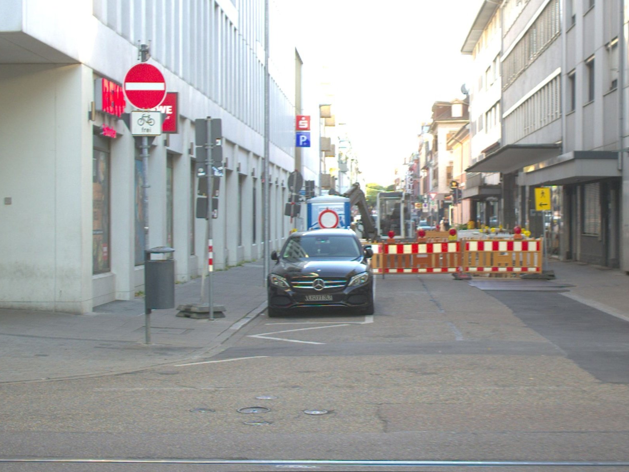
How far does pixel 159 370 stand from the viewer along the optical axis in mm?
14444

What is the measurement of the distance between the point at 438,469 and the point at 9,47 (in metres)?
12.0

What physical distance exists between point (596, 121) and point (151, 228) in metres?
20.6

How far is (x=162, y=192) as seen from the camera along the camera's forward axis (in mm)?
28422

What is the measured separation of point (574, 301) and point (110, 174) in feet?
31.1

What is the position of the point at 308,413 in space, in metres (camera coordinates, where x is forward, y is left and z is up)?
(11.09, 0.05, -1.45)

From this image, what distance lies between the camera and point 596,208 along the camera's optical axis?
44.7 m

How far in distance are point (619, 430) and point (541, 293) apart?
2012cm

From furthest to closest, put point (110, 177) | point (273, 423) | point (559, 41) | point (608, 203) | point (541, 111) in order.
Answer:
point (541, 111)
point (559, 41)
point (608, 203)
point (110, 177)
point (273, 423)

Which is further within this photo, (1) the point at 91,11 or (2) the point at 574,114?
(2) the point at 574,114

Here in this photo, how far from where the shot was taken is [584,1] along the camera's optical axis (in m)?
48.1

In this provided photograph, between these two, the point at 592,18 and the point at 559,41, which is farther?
the point at 559,41

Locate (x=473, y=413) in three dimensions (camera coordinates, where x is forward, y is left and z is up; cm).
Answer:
(1083, -128, -142)

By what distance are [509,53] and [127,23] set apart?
55543 millimetres

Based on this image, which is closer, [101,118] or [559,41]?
[101,118]

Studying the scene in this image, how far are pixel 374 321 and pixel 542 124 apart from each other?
1620 inches

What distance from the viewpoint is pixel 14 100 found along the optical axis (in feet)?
68.0

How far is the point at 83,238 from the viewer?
2073 centimetres

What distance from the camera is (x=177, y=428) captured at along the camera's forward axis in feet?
33.4

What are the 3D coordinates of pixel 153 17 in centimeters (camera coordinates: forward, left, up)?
(2593, 311, 418)

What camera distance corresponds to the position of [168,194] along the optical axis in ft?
93.2

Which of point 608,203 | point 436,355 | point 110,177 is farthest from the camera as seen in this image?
point 608,203

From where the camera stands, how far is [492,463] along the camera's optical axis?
8617 mm
